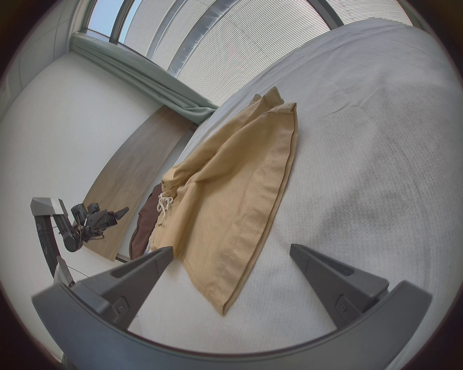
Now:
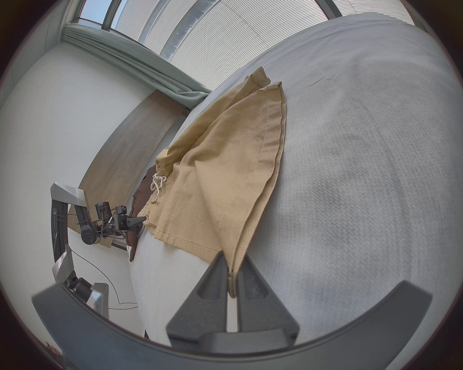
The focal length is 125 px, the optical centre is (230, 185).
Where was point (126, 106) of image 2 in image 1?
[134, 120]
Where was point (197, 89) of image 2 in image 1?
[204, 105]
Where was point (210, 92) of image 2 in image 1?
[216, 108]
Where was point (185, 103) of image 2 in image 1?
[192, 118]
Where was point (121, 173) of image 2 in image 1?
[127, 187]
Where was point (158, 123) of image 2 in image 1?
[166, 139]
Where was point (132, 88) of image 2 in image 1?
[140, 103]
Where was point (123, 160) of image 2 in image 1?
[130, 174]
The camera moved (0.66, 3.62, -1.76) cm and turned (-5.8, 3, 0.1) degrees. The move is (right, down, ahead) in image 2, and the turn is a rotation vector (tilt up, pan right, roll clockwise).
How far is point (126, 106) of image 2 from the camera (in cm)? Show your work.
Match in image 1: (134, 120)
Lens distortion: too large to triangulate
Estimated depth ≈ 82.5 cm
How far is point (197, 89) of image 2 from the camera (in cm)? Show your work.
Match in image 1: (204, 105)
Lens distortion: too large to triangulate
Estimated depth ≈ 100.2 cm
